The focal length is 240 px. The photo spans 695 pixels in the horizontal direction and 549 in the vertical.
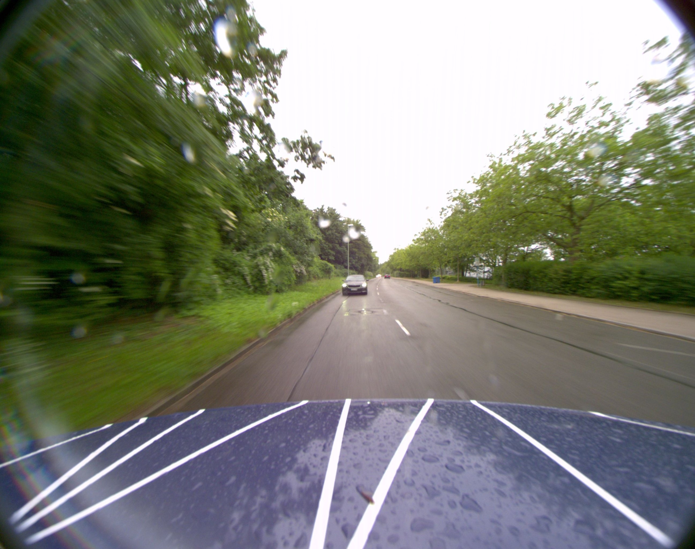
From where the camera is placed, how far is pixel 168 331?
5.57 metres

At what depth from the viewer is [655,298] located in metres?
10.7

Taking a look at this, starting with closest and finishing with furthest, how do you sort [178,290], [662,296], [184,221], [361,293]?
1. [184,221]
2. [178,290]
3. [662,296]
4. [361,293]

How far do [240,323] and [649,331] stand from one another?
12.0m

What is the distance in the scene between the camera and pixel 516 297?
17.3 meters

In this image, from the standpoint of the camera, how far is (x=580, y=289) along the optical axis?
14.9m

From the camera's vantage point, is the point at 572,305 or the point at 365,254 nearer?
the point at 572,305

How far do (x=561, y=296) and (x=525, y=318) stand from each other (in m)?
9.29

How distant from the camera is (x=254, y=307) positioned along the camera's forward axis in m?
9.05

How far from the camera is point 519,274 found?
21.8 m

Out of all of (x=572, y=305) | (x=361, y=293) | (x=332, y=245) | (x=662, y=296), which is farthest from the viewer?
(x=332, y=245)

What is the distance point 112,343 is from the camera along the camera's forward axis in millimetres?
4503

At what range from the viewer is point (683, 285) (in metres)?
9.61

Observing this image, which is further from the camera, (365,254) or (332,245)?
(365,254)

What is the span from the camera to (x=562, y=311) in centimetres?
1112

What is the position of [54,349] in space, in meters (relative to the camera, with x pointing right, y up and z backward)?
(-4.73, -1.15, -3.91)

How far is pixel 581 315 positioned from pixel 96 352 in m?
15.1

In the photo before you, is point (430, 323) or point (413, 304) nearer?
point (430, 323)

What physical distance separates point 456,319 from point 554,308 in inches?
269

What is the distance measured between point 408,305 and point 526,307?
607 centimetres

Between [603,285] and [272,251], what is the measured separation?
60.0 ft

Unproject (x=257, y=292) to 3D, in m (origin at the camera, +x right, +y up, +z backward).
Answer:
(-4.51, -0.77, -12.05)

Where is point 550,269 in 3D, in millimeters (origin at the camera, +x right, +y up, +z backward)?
(13431, 552, -16259)
